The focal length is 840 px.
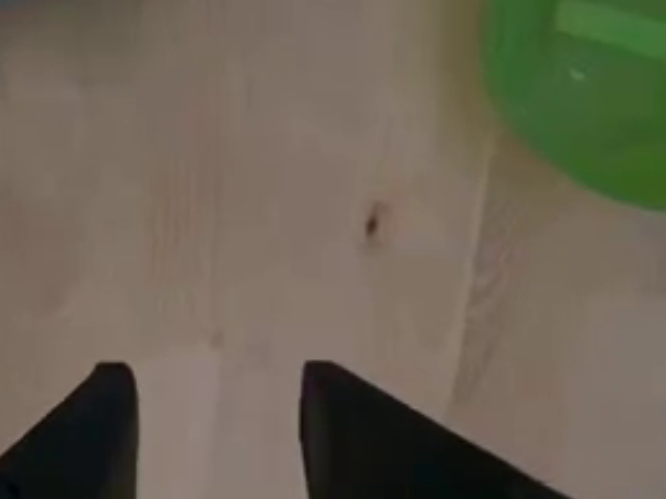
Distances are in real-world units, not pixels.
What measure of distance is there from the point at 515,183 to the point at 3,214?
184mm

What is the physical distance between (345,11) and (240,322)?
0.383 ft

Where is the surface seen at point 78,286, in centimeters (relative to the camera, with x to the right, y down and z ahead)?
(-9.3, 1.4, 29.4)

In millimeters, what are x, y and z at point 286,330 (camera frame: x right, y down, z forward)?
(-18, 30, 310)

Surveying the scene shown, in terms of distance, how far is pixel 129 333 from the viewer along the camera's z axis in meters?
0.300

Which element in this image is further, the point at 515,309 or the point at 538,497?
the point at 515,309

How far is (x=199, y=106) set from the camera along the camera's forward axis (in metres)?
0.294

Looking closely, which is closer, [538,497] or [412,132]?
[538,497]

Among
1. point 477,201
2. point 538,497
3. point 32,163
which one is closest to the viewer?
point 538,497

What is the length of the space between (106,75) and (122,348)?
10.0 centimetres

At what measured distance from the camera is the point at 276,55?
0.972 ft

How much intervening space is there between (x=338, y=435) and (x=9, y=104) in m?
0.233

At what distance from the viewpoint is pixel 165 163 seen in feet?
0.966

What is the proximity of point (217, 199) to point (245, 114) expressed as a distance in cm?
3.2

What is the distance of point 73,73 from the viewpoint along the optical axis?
28.4 centimetres

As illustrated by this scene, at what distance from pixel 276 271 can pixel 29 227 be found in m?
0.091

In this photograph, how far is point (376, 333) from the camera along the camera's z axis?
1.037 ft

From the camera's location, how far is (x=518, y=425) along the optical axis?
330 millimetres

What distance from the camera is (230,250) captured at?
11.91 inches

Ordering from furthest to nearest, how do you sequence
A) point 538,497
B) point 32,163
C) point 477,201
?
point 477,201 → point 32,163 → point 538,497

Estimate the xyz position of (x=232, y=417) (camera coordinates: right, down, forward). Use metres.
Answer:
(-0.038, 0.063, 0.311)

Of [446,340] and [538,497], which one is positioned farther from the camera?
[446,340]

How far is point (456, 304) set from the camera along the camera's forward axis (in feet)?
1.048
